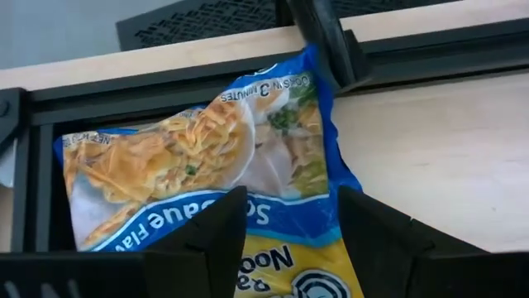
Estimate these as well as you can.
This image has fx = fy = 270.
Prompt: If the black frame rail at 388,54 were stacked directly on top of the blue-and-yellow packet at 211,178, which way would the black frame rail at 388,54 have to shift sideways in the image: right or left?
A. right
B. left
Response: B

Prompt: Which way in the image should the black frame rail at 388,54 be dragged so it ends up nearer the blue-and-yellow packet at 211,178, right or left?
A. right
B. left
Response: B

